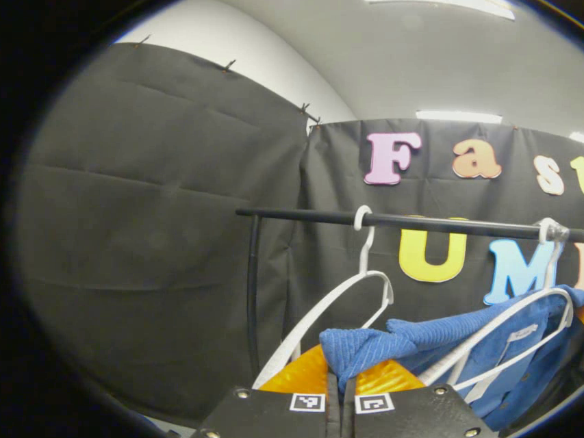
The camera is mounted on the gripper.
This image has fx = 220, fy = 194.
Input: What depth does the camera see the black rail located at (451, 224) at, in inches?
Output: 7.5 in
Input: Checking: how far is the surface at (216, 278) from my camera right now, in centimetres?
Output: 82.6 cm
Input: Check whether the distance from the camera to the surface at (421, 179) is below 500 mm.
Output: no
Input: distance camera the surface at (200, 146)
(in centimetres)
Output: 84.2 cm
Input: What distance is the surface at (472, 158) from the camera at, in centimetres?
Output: 71.8 cm
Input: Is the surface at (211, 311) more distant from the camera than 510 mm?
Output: yes
